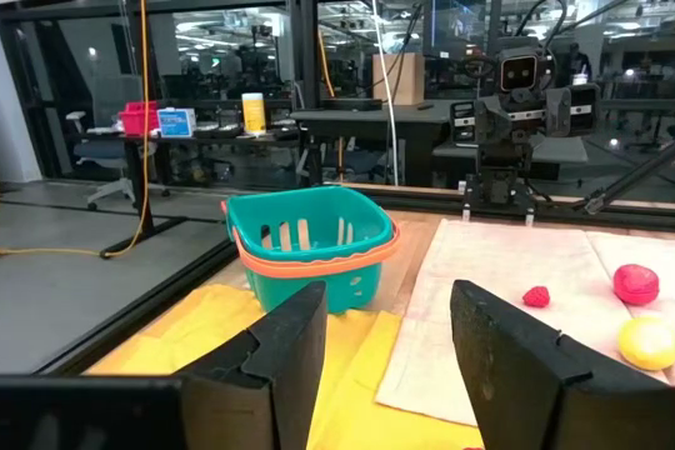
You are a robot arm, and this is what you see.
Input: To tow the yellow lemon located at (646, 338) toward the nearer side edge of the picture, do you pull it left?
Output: No.
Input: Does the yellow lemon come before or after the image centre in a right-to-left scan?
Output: Before.
